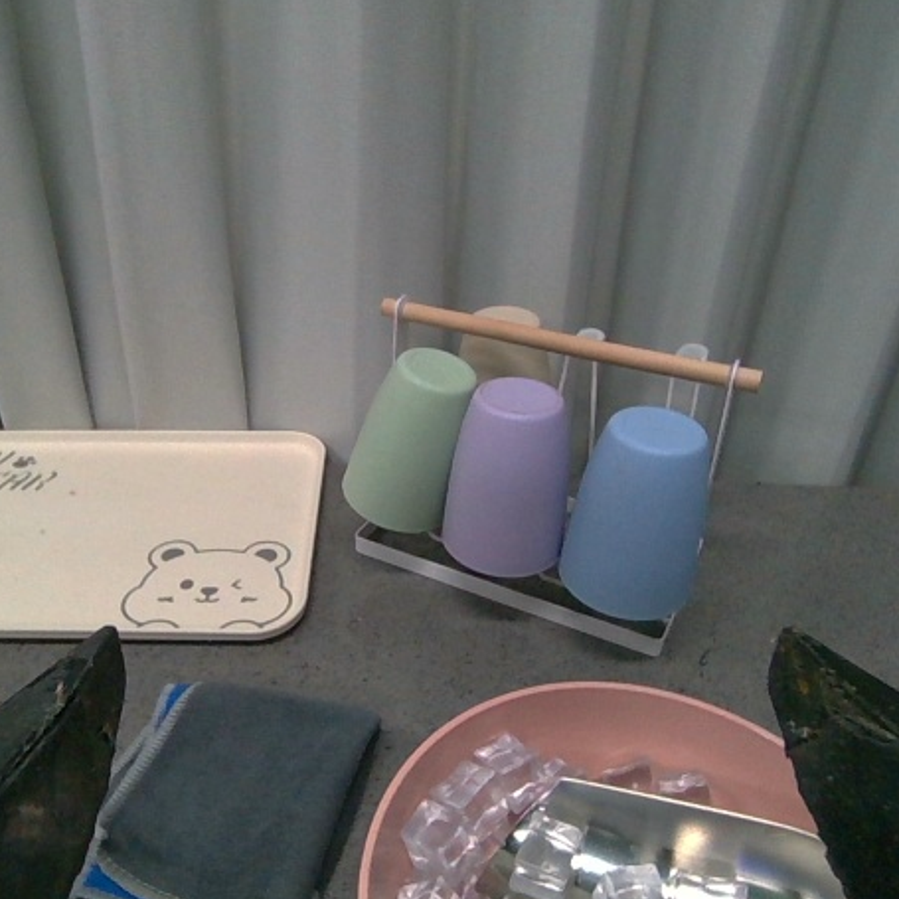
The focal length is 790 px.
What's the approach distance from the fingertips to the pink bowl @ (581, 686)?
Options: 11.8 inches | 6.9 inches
6.9 inches

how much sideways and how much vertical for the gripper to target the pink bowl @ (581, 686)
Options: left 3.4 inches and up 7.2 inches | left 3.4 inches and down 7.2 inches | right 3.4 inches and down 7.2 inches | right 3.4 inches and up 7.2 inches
right 3.4 inches and down 7.2 inches

